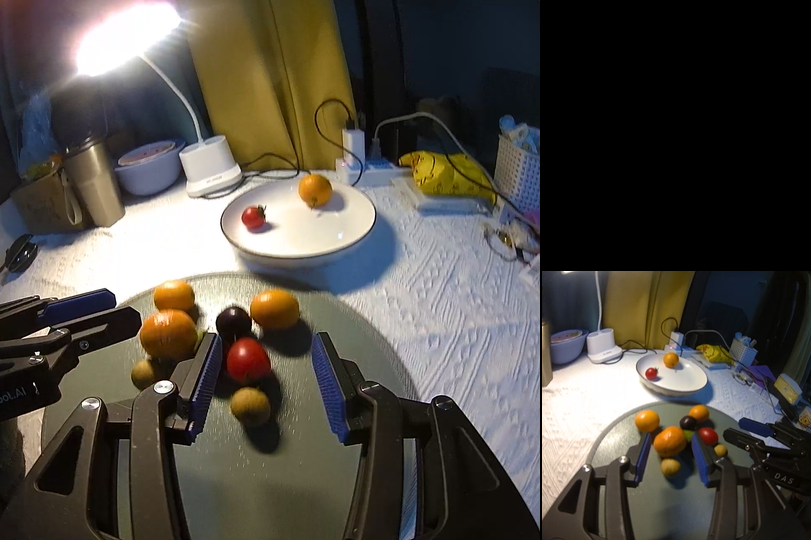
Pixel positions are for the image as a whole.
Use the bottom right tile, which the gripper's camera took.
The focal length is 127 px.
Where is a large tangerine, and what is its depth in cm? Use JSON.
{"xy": [670, 444], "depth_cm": 14.6}
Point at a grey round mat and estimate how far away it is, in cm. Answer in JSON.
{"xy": [621, 428], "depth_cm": 18.6}
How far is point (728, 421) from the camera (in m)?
0.25
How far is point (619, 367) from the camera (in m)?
0.31
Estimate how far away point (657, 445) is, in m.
0.15
